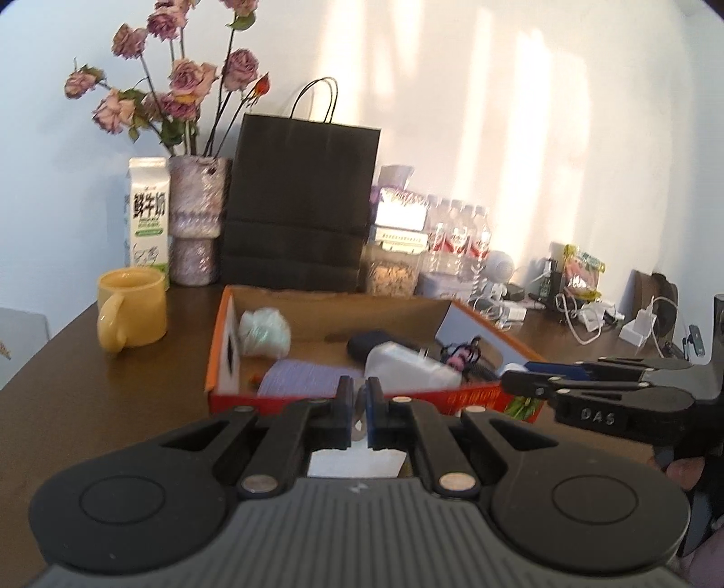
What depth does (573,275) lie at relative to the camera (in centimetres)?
85.2

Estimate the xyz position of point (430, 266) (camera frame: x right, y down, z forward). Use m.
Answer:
(0.156, -0.080, 0.736)

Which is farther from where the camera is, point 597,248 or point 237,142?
point 597,248

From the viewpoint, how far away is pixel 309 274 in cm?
61.9

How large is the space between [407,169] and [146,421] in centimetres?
55.9

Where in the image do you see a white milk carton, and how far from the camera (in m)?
(148,213), 0.472 m

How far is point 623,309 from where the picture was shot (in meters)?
1.013

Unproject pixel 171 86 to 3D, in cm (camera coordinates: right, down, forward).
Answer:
(-28.3, -32.4, 37.1)

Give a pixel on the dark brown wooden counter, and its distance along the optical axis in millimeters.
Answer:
(90, 384), 265 millimeters

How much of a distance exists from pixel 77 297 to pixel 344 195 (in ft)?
2.305

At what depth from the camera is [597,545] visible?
3.4 centimetres

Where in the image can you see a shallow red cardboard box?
[235,362]

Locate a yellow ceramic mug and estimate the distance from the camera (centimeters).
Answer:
(132,313), 33.4 centimeters

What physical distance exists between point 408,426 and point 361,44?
774mm

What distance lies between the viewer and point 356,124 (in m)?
0.648

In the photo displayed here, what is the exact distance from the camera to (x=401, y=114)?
65.7 cm

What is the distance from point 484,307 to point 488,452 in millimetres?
678

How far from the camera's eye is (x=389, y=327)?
487 mm

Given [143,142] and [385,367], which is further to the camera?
[143,142]

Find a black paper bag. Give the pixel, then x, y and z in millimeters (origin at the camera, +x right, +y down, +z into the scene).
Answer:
(299, 204), at (-107, -174, 577)

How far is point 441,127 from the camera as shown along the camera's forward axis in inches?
26.93

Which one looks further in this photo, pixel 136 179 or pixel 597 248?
pixel 597 248
